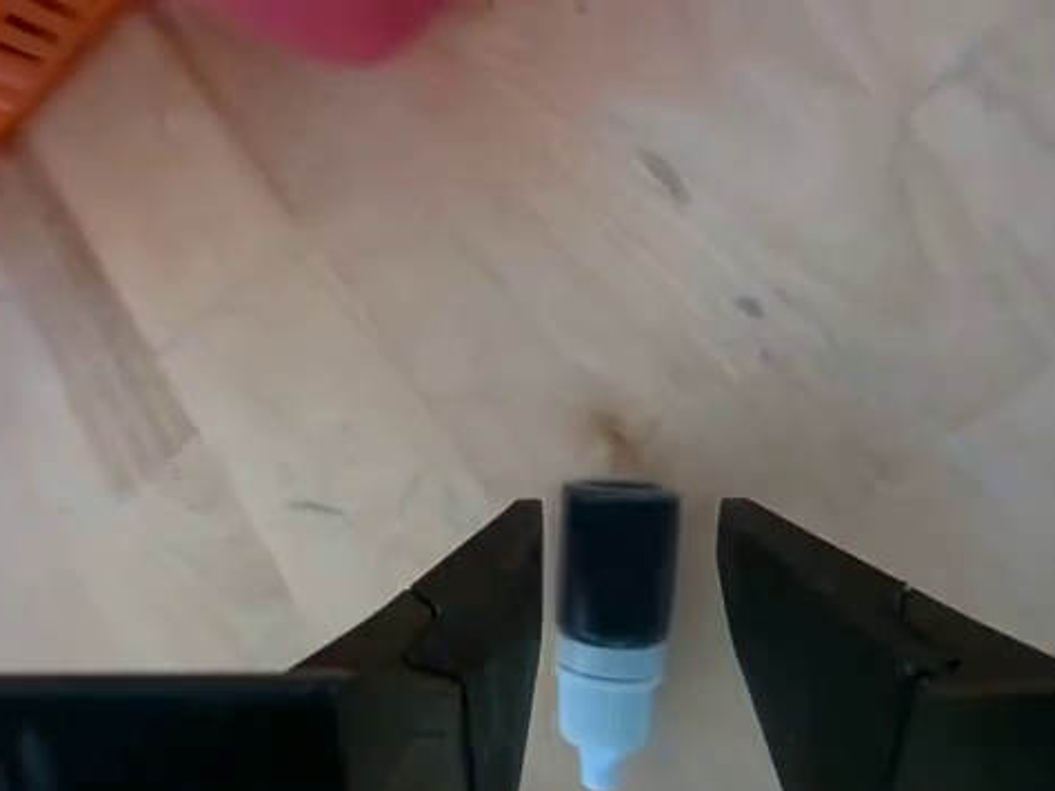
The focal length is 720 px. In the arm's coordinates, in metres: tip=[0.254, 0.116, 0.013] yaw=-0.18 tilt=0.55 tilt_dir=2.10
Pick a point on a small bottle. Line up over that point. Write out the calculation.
Small bottle: at (618, 565)
Going straight down, the gripper lands at: (627, 524)
Error right in the image: about -0.001 m
Error up in the image: about -0.006 m
Image right, in the arm's axes = (cos(yaw), sin(yaw)) = (cos(-0.18), sin(-0.18)) = (0.984, -0.179)
Image up, in the arm's axes = (-sin(yaw), cos(yaw)) = (0.179, 0.984)
Move = error right * image right + error up * image up = -0.001 * (0.984, -0.179) + (-0.006) * (0.179, 0.984) = (-0.002, -0.006) m
Target = tip + move = (0.254, 0.116) + (-0.002, -0.006) = (0.252, 0.110) m
Distance to move = sqrt((-0.002)^2 + (-0.006)^2) = 0.006 m
Lined up already (within 0.02 m)? 0.006 < 0.02, so yes
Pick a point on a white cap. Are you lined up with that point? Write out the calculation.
White cap: at (589, 712)
Going straight down, the gripper lands at: (627, 524)
Error right in the image: about -0.006 m
Error up in the image: about -0.029 m
Image right, in the arm's axes = (cos(yaw), sin(yaw)) = (cos(-0.18), sin(-0.18)) = (0.984, -0.179)
Image up, in the arm's axes = (-sin(yaw), cos(yaw)) = (0.179, 0.984)
Move = error right * image right + error up * image up = -0.006 * (0.984, -0.179) + (-0.029) * (0.179, 0.984) = (-0.011, -0.027) m
Target = tip + move = (0.254, 0.116) + (-0.011, -0.027) = (0.243, 0.089) m
Distance to move = sqrt((-0.011)^2 + (-0.027)^2) = 0.029 m
Lined up (within 0.02 m)? 0.029 >= 0.02, so no
